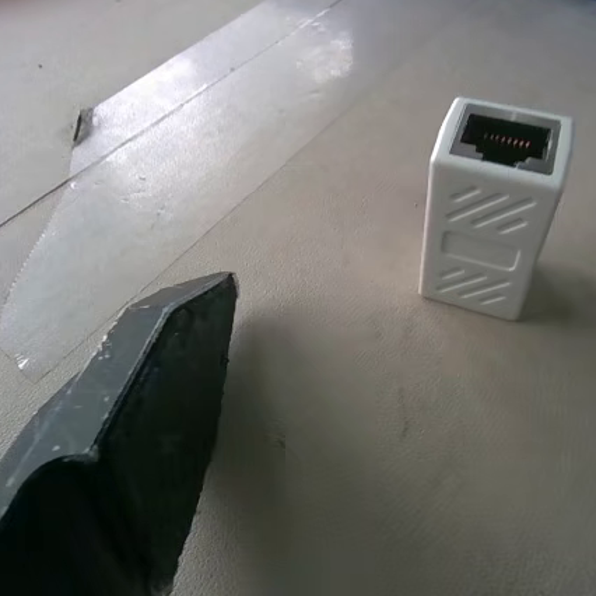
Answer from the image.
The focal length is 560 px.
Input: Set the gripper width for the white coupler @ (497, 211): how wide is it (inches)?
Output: Around 0.8 inches.
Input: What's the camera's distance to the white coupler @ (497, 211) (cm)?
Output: Around 8.7 centimeters.
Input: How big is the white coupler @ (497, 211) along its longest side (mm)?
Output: Around 37 millimeters.
